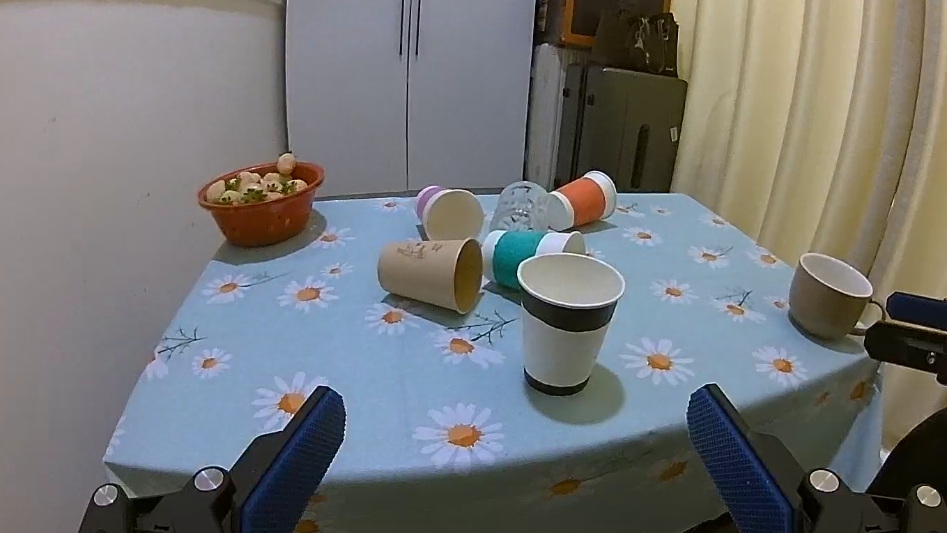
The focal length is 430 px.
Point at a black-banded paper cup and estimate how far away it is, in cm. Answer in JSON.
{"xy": [561, 321], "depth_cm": 27.8}
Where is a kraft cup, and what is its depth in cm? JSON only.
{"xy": [441, 274], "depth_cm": 37.1}
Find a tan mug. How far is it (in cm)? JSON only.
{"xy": [828, 296], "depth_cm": 36.5}
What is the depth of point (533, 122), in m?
1.746
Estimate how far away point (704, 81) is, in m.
1.240
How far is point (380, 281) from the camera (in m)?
0.403
